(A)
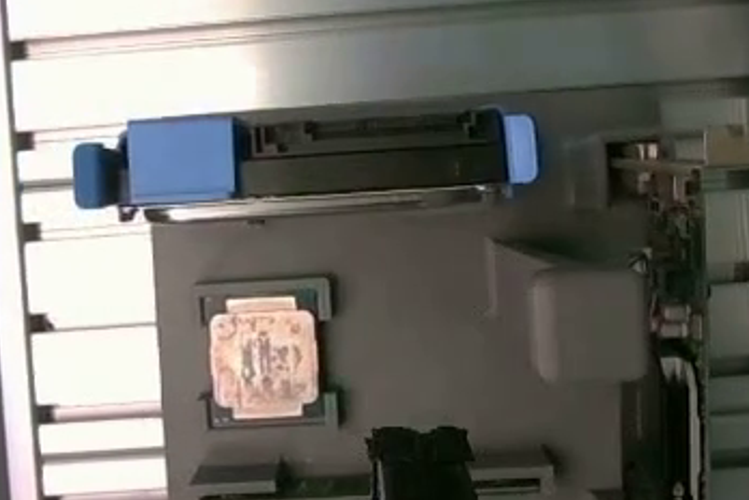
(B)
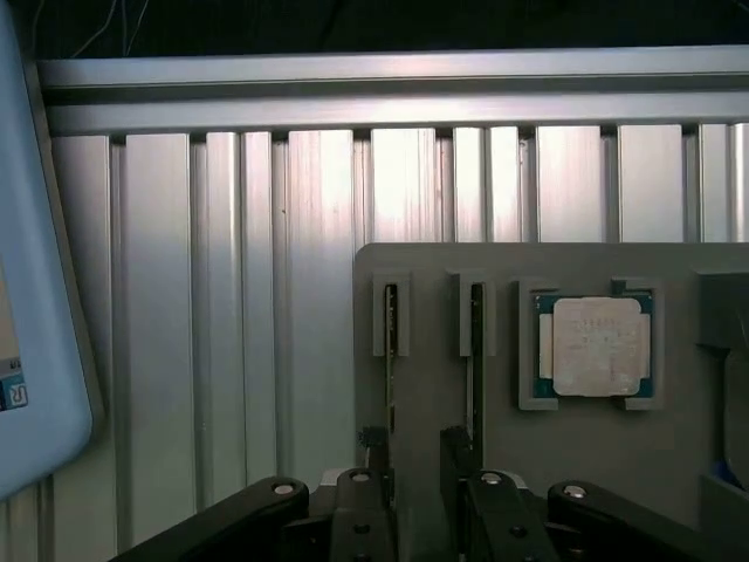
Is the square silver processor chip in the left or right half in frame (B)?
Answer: right
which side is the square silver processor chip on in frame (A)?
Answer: left
